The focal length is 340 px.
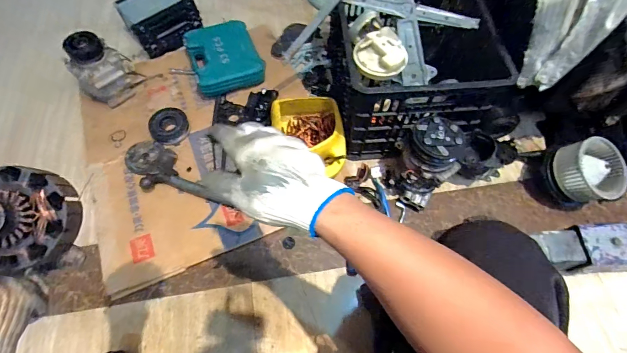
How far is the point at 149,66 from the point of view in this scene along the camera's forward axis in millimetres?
1087

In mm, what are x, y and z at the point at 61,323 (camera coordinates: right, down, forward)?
(-552, 321, 736)

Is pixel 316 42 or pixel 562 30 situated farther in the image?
pixel 316 42

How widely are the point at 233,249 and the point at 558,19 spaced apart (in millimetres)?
830

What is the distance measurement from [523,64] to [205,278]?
2.806 feet

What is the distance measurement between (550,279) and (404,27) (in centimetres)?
66.4

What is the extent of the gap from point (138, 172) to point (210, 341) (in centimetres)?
47.0

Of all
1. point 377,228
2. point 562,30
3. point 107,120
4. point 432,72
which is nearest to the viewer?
point 377,228

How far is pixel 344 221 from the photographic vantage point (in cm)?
29.2

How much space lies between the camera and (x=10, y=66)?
1107mm

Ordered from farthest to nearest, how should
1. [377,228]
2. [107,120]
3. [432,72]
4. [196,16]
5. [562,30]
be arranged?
[196,16] > [107,120] > [432,72] > [562,30] > [377,228]

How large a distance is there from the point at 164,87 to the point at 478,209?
0.981 m

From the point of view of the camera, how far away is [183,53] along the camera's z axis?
109.3cm

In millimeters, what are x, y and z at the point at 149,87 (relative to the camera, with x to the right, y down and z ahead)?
(-513, -279, 1051)

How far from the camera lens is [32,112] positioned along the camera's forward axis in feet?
3.387

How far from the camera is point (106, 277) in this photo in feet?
2.488

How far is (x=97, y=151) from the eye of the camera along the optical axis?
3.077ft

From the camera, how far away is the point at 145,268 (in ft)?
2.545

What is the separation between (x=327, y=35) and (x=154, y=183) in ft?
2.433

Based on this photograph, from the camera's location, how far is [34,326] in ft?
2.380

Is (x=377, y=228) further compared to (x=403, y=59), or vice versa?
(x=403, y=59)

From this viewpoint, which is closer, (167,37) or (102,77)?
(102,77)

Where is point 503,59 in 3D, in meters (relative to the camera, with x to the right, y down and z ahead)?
(0.401, -0.248, 0.712)
